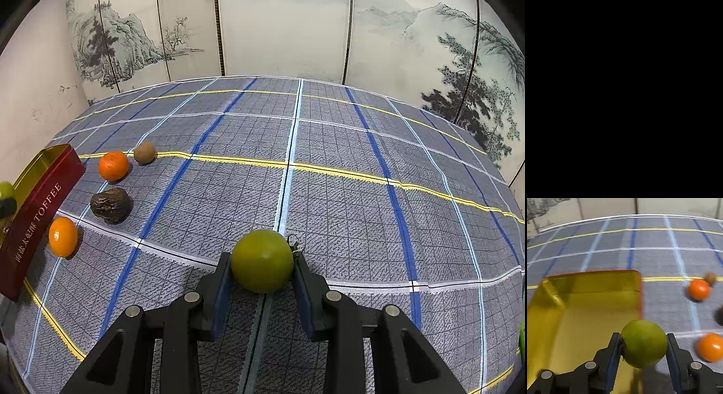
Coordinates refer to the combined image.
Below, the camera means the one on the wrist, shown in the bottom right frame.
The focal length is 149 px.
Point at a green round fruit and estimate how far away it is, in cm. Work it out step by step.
Location: (644, 344)
Edges: (624, 346), (667, 341)
Size in pixels = √((667 − 624)² + (346 − 341)²) = 43 px
Physical size ≈ 3.1 cm
Distance = focal length × physical size / size in pixels = 149 × 3.1 / 43 = 10.7 cm
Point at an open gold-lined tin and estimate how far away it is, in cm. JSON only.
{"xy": [598, 289], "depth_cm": 24.6}
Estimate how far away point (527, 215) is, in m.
0.865
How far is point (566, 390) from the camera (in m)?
0.061
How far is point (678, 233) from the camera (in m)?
0.388
